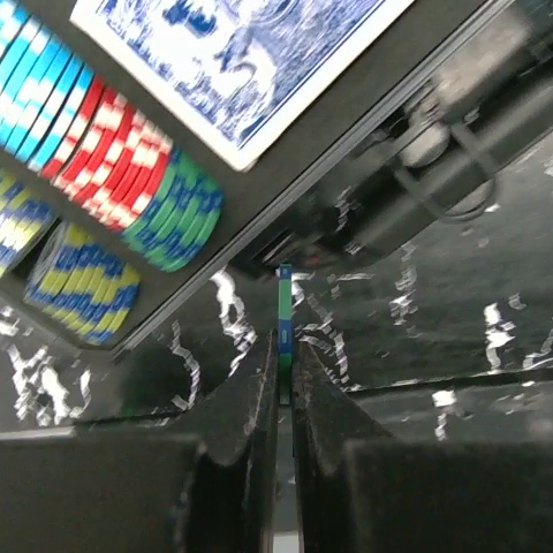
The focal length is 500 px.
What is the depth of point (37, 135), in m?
0.150
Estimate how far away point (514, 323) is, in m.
0.246
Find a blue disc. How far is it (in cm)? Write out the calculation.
Position in the image: (76, 97)
Edge pixels: (34, 171), (90, 68)
Span in pixels = √((90 − 34)² + (171 − 68)²) = 117 px
Real span ≈ 3.6 cm
Depth = focal length × real span / span in pixels = 500 × 3.6 / 117 = 15.4 cm
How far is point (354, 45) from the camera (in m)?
0.135
